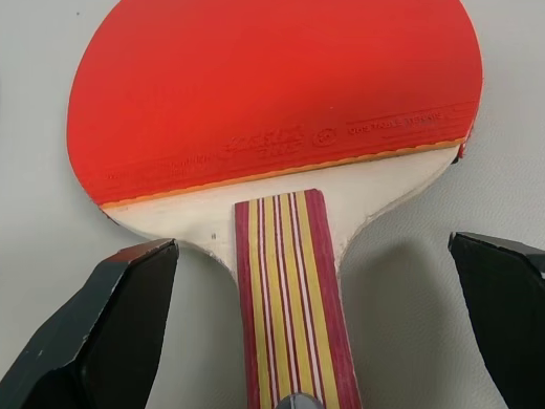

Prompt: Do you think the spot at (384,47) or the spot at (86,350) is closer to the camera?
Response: The spot at (86,350).

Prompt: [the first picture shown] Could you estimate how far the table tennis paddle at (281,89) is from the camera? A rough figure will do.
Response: 13 cm.

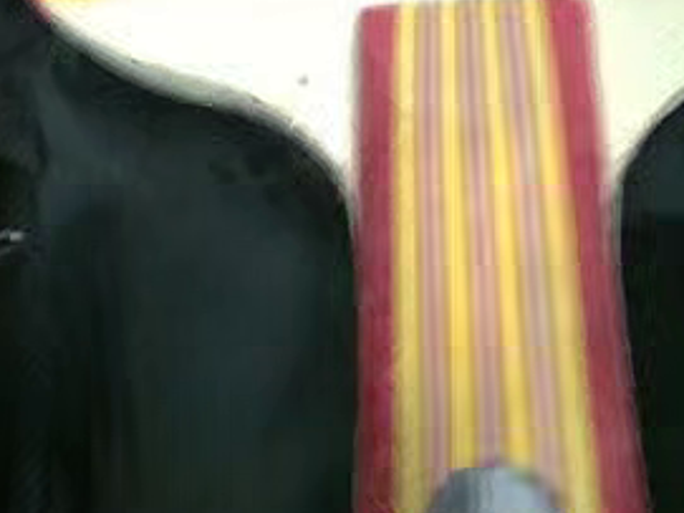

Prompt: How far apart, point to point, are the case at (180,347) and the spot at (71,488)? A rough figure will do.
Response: 2 cm.

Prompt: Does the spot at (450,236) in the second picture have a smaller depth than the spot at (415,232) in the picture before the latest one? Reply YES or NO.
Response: YES.

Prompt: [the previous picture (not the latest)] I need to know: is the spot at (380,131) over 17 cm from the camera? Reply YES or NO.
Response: NO.

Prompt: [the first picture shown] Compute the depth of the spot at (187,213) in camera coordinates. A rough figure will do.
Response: 12 cm.

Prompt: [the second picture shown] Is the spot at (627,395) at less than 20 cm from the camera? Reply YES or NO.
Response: YES.

